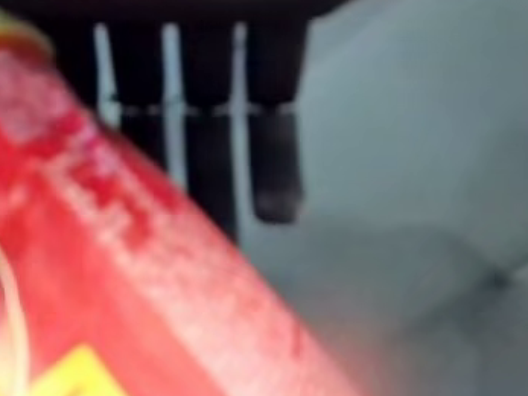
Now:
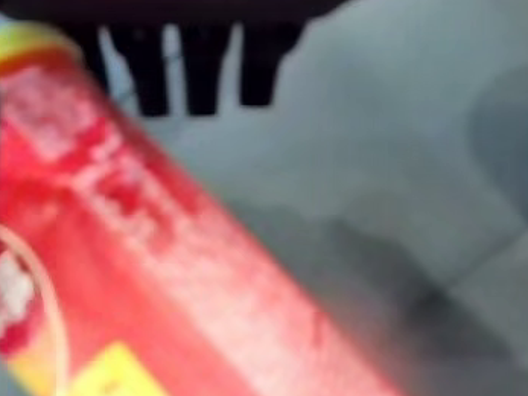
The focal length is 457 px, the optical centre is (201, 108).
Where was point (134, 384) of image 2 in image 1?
moved
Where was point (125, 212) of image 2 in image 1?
moved
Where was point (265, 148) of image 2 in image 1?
[399, 72]
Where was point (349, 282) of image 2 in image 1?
[484, 204]
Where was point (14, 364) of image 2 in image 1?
moved
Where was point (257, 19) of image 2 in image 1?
on the gripper
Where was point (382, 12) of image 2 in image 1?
out of view
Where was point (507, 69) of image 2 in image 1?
out of view
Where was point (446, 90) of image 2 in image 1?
out of view
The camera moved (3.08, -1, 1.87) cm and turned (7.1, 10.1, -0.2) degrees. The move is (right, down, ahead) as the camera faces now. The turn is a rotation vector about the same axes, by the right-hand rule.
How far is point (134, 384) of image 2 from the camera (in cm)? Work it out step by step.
Same point in image 1: it moved, so can't triangulate
Depth ≈ 8.7 cm
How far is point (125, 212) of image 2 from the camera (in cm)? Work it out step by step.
Same point in image 1: it moved, so can't triangulate
Depth ≈ 9.3 cm
